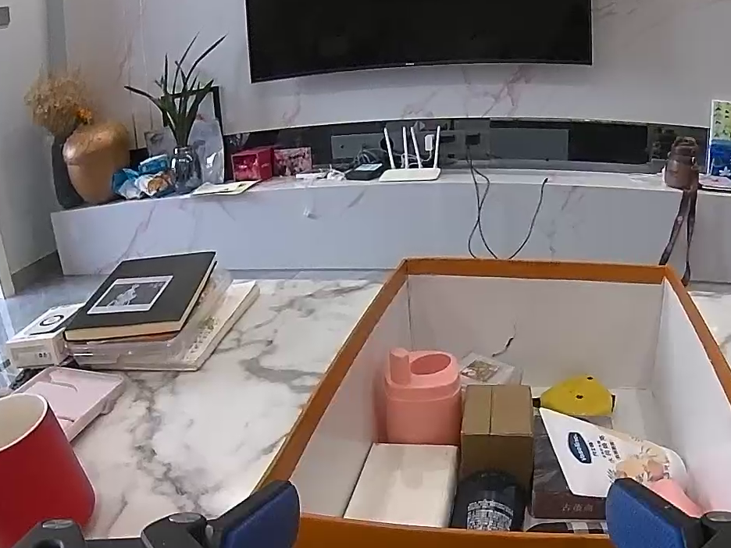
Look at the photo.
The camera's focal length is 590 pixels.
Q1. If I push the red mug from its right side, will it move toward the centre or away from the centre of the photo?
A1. away from the centre

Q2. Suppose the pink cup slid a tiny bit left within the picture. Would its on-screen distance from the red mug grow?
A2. no

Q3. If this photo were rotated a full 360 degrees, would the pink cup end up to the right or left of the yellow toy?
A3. left

